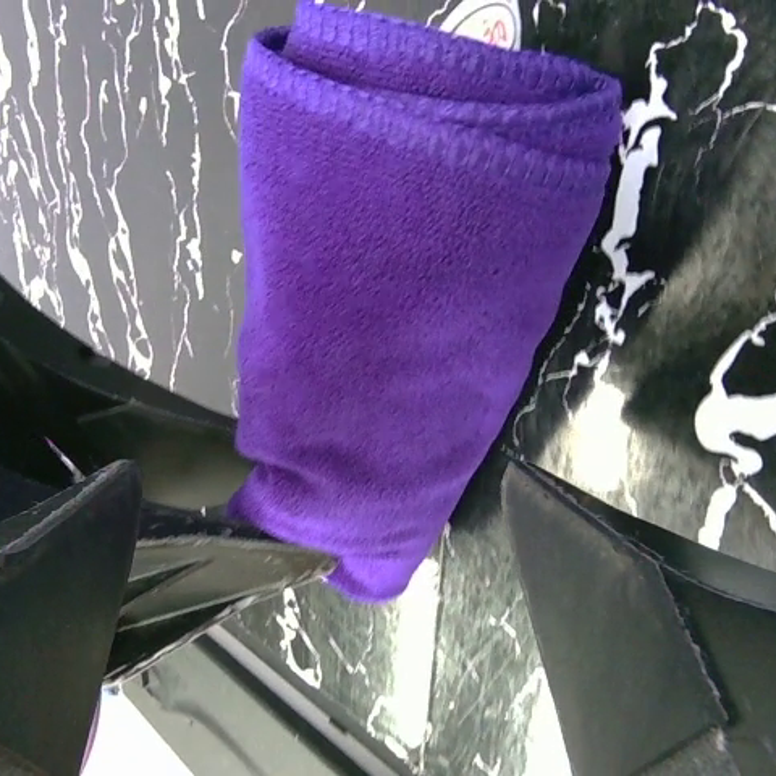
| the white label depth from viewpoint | 164 mm |
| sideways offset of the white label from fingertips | 41 mm right |
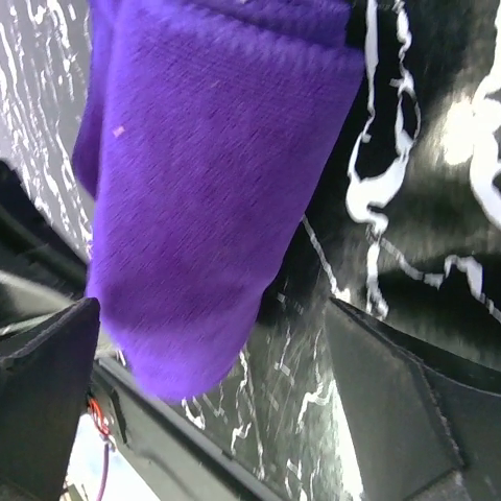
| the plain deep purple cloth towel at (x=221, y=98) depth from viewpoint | 108 mm |
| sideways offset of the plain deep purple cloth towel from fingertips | 4 mm right |
